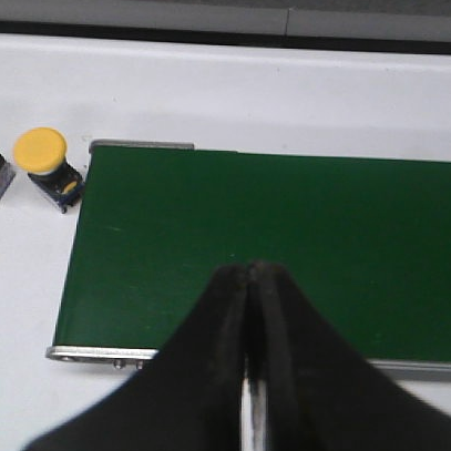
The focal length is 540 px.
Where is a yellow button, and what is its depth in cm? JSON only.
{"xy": [39, 150], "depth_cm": 39.9}
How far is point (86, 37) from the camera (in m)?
0.546
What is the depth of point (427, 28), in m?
0.528
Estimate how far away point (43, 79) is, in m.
0.520
